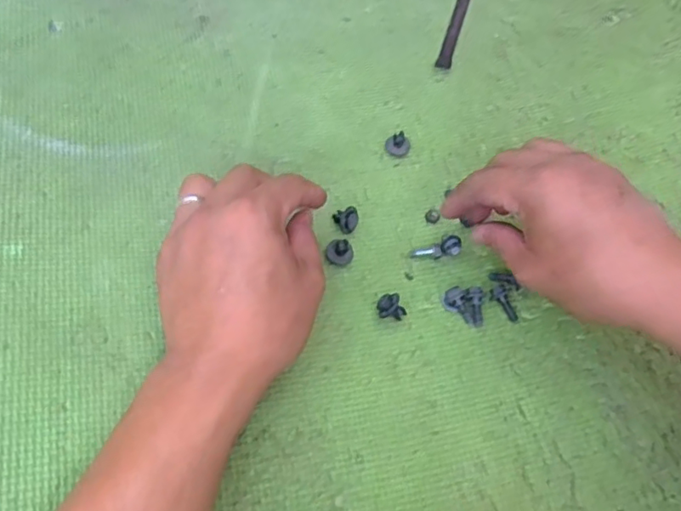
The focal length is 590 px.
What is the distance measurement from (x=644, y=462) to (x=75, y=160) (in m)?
0.419

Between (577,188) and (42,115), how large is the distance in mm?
353

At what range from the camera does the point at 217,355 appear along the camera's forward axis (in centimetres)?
29.5

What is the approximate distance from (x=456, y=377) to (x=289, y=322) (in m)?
0.132

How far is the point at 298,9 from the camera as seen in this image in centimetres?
54.1

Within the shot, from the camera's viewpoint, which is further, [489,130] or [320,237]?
[489,130]

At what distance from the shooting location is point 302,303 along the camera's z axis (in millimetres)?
326

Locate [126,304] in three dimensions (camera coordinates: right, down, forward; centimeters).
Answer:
(-13.1, 3.0, 35.8)

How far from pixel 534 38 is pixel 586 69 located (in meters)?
0.057

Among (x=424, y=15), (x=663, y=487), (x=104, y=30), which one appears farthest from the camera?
(x=424, y=15)

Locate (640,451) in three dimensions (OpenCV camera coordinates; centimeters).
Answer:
(18.8, 12.3, 36.7)

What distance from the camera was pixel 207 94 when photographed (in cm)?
46.9

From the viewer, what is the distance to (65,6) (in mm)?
472

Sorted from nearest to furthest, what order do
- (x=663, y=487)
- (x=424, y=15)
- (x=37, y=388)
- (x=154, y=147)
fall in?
(x=37, y=388) < (x=663, y=487) < (x=154, y=147) < (x=424, y=15)

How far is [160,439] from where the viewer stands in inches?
10.60

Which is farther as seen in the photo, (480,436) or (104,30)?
(104,30)

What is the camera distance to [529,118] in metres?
0.495

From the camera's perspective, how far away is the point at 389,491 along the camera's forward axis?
1.136 feet

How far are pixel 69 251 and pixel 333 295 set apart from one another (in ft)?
0.561

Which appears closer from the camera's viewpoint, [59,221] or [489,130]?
[59,221]

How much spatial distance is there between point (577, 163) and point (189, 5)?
0.369 metres

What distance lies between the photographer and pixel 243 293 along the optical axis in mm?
305

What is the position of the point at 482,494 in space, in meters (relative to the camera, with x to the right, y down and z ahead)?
(0.085, 0.144, 0.353)
